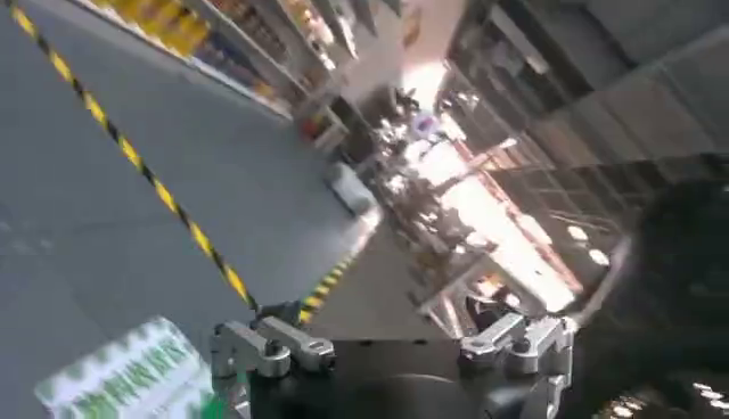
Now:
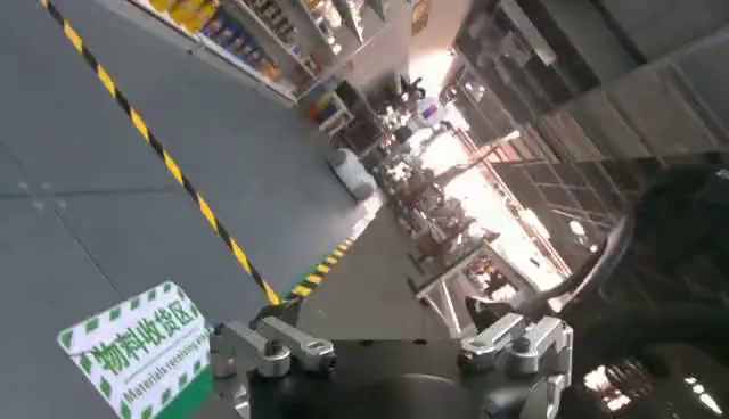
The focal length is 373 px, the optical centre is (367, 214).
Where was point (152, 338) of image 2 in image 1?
[142, 382]
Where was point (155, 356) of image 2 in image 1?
[145, 401]
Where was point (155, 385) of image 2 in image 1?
out of view
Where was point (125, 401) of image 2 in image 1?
out of view
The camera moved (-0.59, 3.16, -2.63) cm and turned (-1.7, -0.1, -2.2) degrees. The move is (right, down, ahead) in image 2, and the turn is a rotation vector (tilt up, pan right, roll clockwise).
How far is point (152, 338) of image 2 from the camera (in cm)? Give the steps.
In image 1: (142, 382)
Lens distortion: small
With the camera's turn undone = (142, 382) rotated by (1.7, 0.1, 2.2) degrees = (140, 360)
Parallax in y = 360 - 338 = 22 px
Pixels from centre = 360 - 214 = 146 px
Depth = (focal length * move down - pixels from centre * move ahead) / parallax = (373 * 3.16 - 146 * (-2.63)) / 22 = (1178.68 - (-383.98)) / 22 = 1562.66 / 22 = 71.0 cm
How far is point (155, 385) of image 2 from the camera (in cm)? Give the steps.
In image 1: out of view, so can't triangulate
Depth by eye ≈ 64.7 cm
